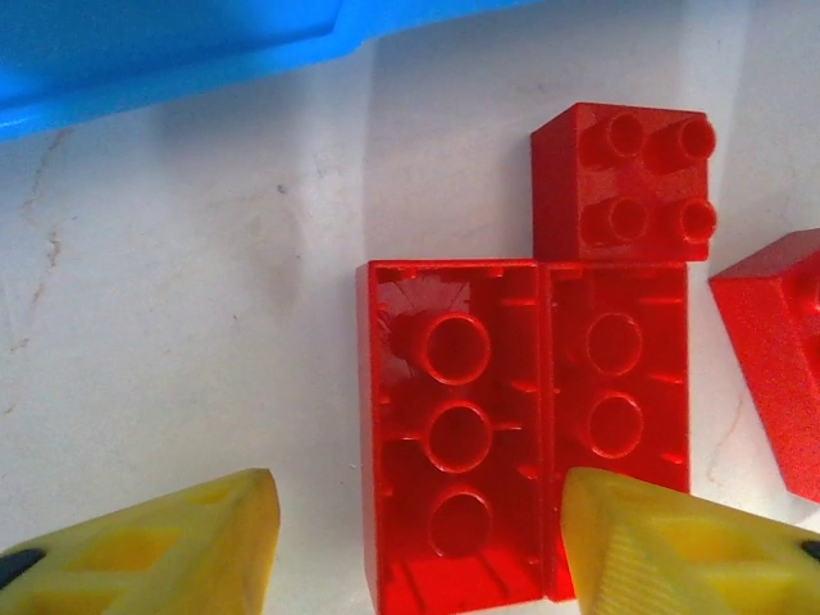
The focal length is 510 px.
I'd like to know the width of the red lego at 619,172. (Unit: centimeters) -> ~3.5 centimeters
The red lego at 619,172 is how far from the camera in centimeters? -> ~9.7 centimeters
